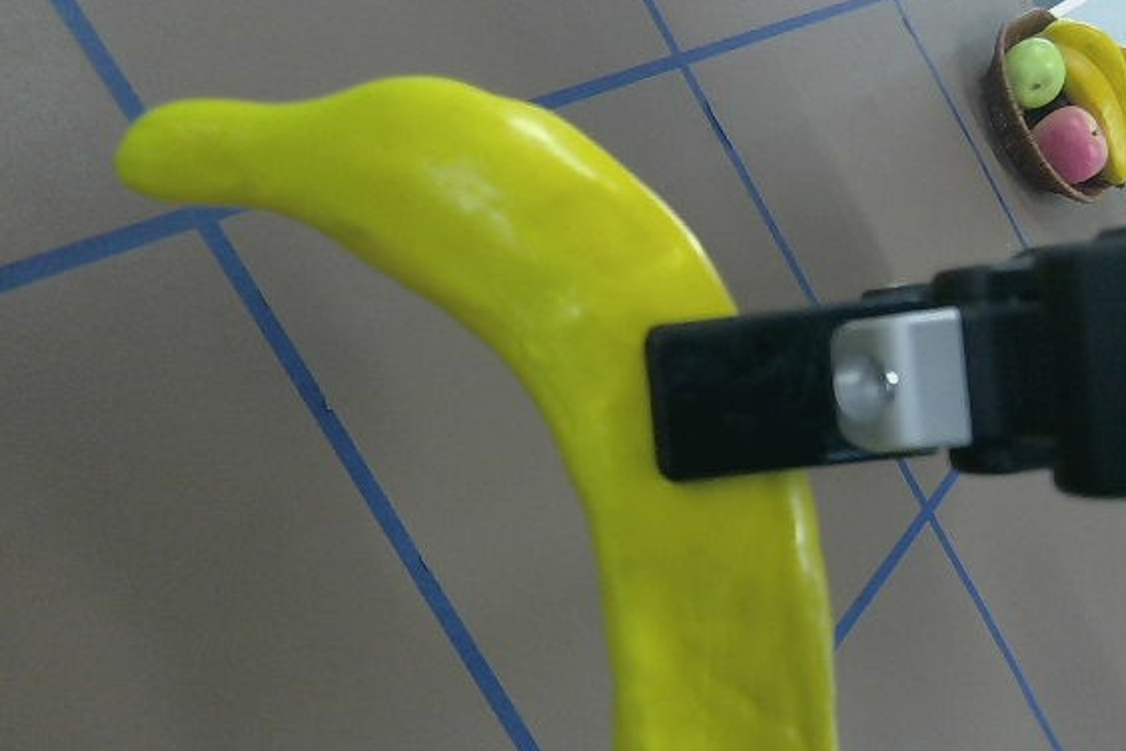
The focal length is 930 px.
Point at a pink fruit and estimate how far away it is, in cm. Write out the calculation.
Pixel: (1071, 144)
Edge pixels: (1052, 112), (1094, 175)
Size in pixels = √((1094 − 1052)² + (175 − 112)²) = 76 px
Real size ≈ 8.4 cm
Distance from the camera = focal length × real size ÷ size in pixels = 930 × 8.4 ÷ 76 = 102.8 cm
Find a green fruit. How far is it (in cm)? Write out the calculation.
Pixel: (1035, 64)
Edge pixels: (1026, 41), (1046, 101)
Size in pixels = √((1046 − 1026)² + (101 − 41)²) = 63 px
Real size ≈ 7.0 cm
Distance from the camera = focal length × real size ÷ size in pixels = 930 × 7.0 ÷ 63 = 103.3 cm
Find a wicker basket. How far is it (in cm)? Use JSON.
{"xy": [1009, 124], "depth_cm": 102.2}
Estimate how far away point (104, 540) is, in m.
0.357
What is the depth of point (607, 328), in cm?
15.4
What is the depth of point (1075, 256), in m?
0.117
